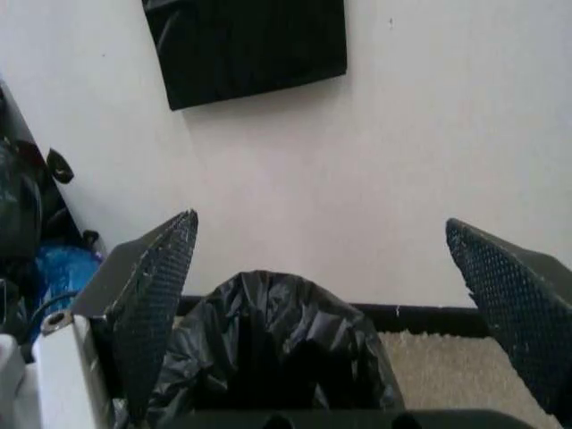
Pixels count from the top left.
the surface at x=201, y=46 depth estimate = 45.3 centimetres
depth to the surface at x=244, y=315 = 33.4 centimetres
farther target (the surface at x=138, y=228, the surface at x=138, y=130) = The surface at x=138, y=228
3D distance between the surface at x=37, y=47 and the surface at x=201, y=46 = 37.6 centimetres
